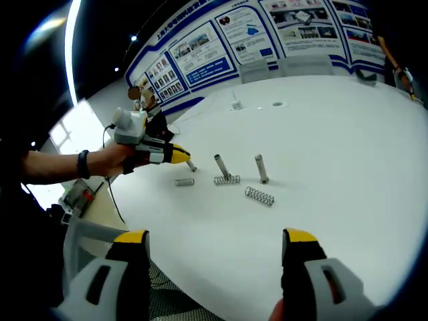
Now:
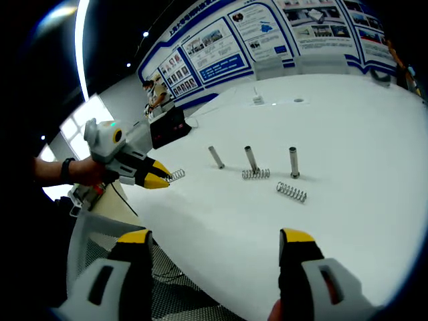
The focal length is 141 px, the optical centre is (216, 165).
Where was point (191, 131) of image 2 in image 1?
[173, 137]
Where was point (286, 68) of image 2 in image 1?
[271, 70]
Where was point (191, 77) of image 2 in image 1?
[178, 81]
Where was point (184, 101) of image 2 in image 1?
[170, 105]
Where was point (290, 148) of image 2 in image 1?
[257, 156]
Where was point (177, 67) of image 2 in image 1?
[164, 71]
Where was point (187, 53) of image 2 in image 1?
[174, 57]
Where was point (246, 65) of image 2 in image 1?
[232, 69]
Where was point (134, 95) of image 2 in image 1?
[121, 100]
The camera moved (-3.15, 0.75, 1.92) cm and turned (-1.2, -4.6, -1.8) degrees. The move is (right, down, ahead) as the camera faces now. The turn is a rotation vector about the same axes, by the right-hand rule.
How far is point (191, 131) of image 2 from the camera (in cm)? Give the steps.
Same point in image 1: (173, 137)
Lens distortion: small
Corrected for the turn = (173, 137) rotated by (1.2, 4.6, 1.8) degrees = (186, 133)
Parallax in x = 186 - 191 = -5 px, too small to triangulate
Depth by eye ≈ 62.8 cm
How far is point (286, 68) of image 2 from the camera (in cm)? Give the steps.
Same point in image 1: (271, 70)
Lens distortion: too large to triangulate
Depth by eye ≈ 151.3 cm
